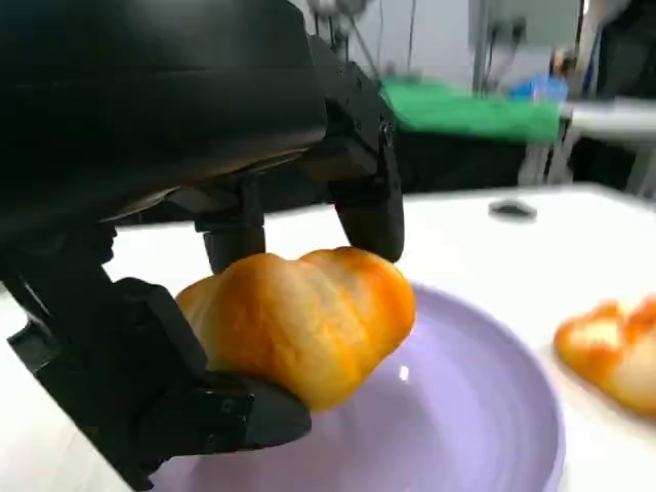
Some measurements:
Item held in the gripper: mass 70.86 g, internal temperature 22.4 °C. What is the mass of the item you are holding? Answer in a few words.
70.86 g
How far apart, point to point, are the spot at column 622, row 154 and the plate at column 472, row 431? (in m) Format: JSON
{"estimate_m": 1.240}
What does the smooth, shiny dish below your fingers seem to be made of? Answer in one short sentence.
It seems to be made of plastic.
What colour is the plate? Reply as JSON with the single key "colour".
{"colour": "light purple"}
I want to know how far the plate at column 472, row 431 is from the camera. (in m) Format: JSON
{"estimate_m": 0.204}
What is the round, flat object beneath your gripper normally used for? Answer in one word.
Serving
